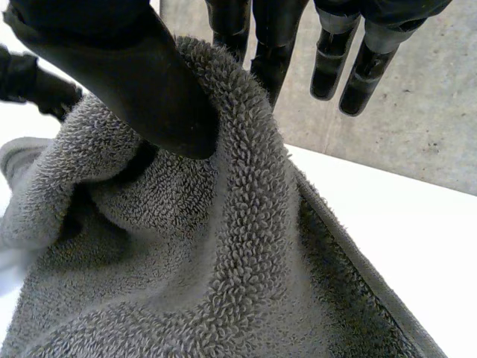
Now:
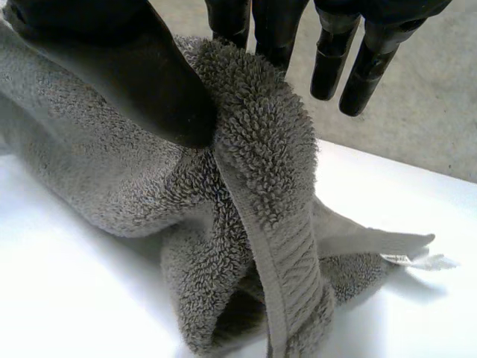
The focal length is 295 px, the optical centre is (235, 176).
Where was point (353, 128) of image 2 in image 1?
[425, 160]
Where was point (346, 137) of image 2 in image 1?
[417, 169]
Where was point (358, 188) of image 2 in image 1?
[451, 232]
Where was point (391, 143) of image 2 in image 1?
[472, 177]
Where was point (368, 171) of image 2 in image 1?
[453, 211]
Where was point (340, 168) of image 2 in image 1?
[420, 206]
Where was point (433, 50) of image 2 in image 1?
out of view
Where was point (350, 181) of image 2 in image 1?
[438, 224]
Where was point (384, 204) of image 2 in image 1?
out of view
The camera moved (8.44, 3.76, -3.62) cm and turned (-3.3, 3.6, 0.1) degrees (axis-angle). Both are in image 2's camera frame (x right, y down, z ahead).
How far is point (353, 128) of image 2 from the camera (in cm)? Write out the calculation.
Same point in image 1: (425, 160)
Lens distortion: small
With the camera's turn undone = (425, 160) rotated by (3.3, -3.6, -0.1) degrees = (401, 143)
Disparity in x = 401 - 353 = 48 px
Pixels from centre = 401 - 235 = 166 px
Depth = (focal length * move right - pixels from centre * move ahead) / disparity = (295 * 8.44 - 166 * (-3.62)) / 48 = (2489.8 - (-600.92)) / 48 = 3090.72 / 48 = 64.4 cm
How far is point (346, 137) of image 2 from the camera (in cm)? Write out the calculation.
Same point in image 1: (417, 169)
Lens distortion: small
With the camera's turn undone = (417, 169) rotated by (3.3, -3.6, -0.1) degrees = (393, 152)
Disparity in x = 393 - 346 = 47 px
Pixels from centre = 393 - 235 = 158 px
Depth = (focal length * move right - pixels from centre * move ahead) / disparity = (295 * 8.44 - 158 * (-3.62)) / 47 = (2489.8 - (-571.96)) / 47 = 3061.76 / 47 = 65.1 cm
